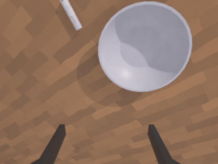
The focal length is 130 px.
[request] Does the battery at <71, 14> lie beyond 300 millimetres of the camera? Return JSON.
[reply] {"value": false}
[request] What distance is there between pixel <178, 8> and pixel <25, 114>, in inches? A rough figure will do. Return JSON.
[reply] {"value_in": 15}
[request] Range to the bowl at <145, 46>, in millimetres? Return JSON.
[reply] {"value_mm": 200}
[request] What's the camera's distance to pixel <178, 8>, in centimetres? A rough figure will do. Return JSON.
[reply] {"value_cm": 17}
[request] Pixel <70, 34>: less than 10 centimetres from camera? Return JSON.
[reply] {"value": false}
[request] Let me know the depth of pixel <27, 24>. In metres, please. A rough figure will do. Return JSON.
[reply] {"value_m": 0.22}
